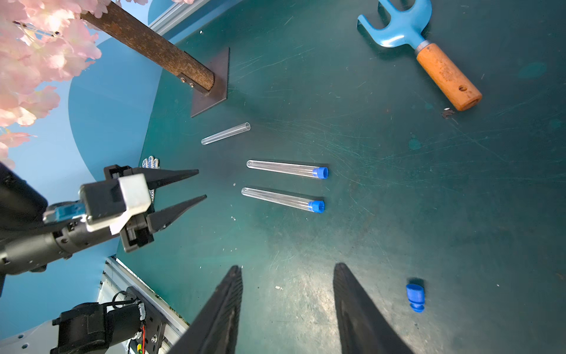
- depth of the blue garden fork @ (429,52)
Answer in a sentence.
- The blue garden fork @ (429,52) sits about 22.9 cm away.
- Check if the dark base plate @ (220,78) is closer to camera than the surface at (368,281). Return a boolean.
- False
- What's the range from the camera to the surface at (416,287)? Answer in a sentence.
- Its depth is about 20.3 cm.
